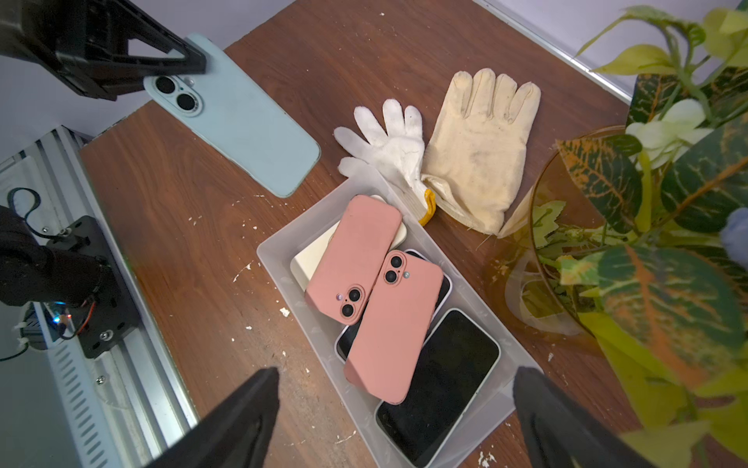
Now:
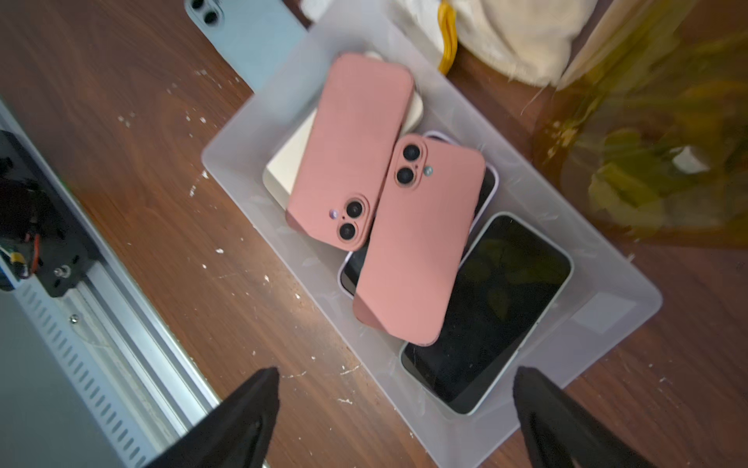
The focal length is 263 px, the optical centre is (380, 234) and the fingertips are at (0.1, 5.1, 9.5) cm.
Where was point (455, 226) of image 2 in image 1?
[421, 313]
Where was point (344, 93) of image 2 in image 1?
[356, 217]
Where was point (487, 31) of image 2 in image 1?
[453, 201]
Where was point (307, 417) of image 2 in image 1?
out of view
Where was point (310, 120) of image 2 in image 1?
[331, 231]
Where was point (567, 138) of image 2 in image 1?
[503, 270]
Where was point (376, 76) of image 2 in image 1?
[378, 210]
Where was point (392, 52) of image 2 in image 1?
[393, 203]
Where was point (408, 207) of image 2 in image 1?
[391, 297]
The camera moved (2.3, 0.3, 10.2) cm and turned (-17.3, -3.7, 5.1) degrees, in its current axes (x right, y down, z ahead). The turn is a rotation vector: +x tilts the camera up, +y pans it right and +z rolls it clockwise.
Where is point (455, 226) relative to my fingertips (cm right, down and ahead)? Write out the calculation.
Same point in image 1: (421, 313)
Lens distortion: small, but non-square pixels can throw off triangulation
Estimated depth: about 20.2 cm
Right of the camera = (x - centre x) * depth / focal length = (455 - 380) * 20.2 / 263 = 5.8 cm
Down from the camera = (y - centre y) * depth / focal length = (226 - 234) * 20.2 / 263 = -0.6 cm
Offset = (right, down, depth) - fingertips = (5.8, -0.6, 20.2) - (0.1, 5.1, 9.5) = (5.7, -5.7, 10.7) cm
Would closing now pinch that exact spot? no
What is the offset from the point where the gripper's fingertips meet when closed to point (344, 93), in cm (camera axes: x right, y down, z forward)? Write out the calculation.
Same point in image 1: (356, 217)
Lens distortion: small, but non-square pixels can throw off triangulation
Estimated depth: about 22.5 cm
Right of the camera: about -3.1 cm
Down from the camera: about -11.3 cm
Offset = (right, down, depth) - fingertips = (-3.1, -11.3, 22.5) - (0.1, 5.1, 9.5) = (-3.2, -16.4, 13.0) cm
Would closing now pinch that exact spot? no
